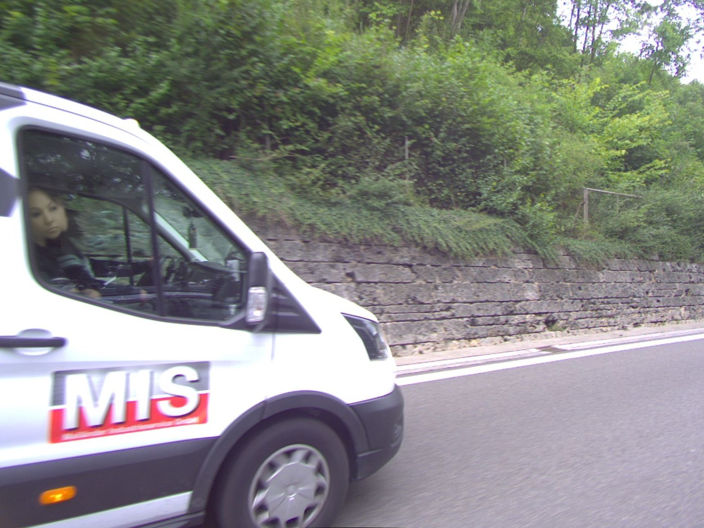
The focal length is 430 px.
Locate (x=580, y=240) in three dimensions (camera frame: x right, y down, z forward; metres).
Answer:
(5.60, -0.56, 10.57)

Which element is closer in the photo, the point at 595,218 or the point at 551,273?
the point at 551,273

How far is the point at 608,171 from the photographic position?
14.5m

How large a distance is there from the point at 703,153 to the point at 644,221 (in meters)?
9.78

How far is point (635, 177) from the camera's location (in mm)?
12819

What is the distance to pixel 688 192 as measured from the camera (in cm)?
1408

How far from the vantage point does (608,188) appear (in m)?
12.3

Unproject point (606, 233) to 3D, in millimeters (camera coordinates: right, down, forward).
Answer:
(6850, -792, 11578)

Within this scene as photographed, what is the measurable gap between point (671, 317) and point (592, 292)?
3.59 m

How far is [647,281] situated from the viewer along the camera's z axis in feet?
38.7

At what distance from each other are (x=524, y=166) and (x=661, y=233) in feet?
17.3

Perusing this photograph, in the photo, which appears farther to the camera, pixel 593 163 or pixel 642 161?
pixel 642 161

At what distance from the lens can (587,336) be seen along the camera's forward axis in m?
9.18

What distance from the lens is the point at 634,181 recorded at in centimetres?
1248

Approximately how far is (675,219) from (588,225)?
406 cm

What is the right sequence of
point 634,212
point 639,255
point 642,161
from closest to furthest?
point 634,212 → point 639,255 → point 642,161

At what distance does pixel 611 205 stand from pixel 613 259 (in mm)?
1443

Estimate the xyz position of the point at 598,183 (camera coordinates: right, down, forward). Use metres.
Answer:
(7.78, -2.46, 13.64)

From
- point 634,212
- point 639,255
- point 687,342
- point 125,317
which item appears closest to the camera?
point 125,317

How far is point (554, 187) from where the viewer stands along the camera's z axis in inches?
408

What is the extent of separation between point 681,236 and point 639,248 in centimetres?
250

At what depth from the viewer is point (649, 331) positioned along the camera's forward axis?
10099mm

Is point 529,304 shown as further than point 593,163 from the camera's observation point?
No
